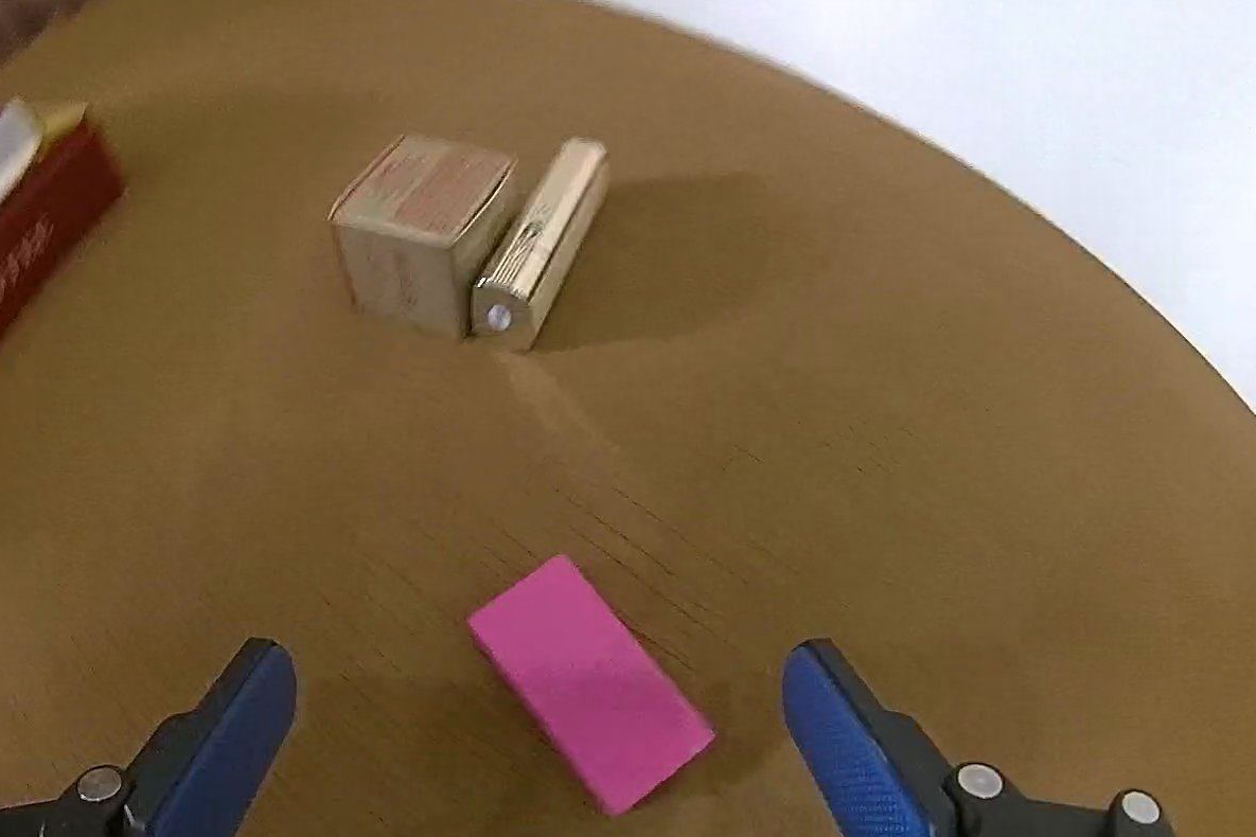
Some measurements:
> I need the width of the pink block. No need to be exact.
around 0.03 m
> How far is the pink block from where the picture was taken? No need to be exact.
around 0.15 m
